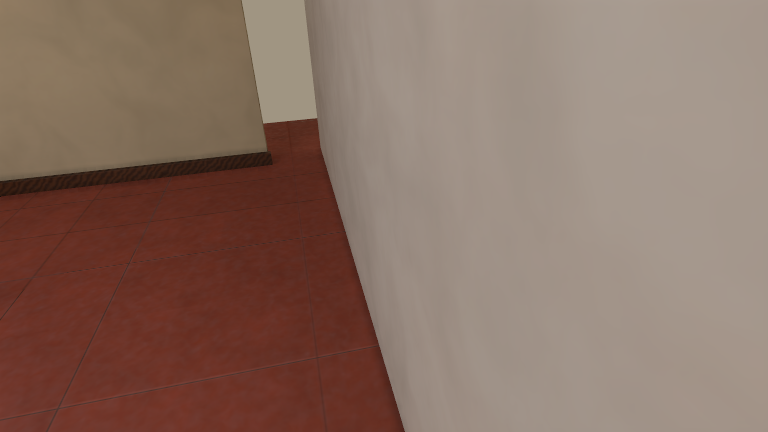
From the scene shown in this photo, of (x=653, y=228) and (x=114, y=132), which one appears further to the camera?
(x=114, y=132)

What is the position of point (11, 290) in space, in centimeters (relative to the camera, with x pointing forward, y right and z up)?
(217.6, -184.8, -37.0)

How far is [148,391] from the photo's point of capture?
161.1 cm

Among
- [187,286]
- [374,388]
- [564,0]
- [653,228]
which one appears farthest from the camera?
[187,286]

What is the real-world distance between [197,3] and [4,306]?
2093 mm

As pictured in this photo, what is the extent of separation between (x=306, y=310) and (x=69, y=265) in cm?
140.1

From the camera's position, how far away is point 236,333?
6.092ft

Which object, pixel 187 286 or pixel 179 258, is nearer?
pixel 187 286

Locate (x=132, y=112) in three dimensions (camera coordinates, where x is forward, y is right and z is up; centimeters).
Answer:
(313.0, -179.5, 73.9)

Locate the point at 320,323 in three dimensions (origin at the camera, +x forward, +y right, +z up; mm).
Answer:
(1891, -274, -464)

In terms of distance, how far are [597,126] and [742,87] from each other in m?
0.11

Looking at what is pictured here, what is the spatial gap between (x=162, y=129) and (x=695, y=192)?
3.54 metres

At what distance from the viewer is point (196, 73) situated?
10.183ft

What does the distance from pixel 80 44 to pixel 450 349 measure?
3.26 meters

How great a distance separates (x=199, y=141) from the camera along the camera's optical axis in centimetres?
332.8

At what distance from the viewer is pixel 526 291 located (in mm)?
474

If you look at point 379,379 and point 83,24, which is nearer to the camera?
point 379,379

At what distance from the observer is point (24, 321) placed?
6.468 feet

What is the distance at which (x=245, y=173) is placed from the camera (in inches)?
132.37

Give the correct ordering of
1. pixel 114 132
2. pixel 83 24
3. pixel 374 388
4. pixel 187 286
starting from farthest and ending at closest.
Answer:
pixel 114 132 > pixel 83 24 > pixel 187 286 > pixel 374 388

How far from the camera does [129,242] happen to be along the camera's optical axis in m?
2.54

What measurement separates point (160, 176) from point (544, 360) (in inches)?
136.50

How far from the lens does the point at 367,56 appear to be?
1162mm
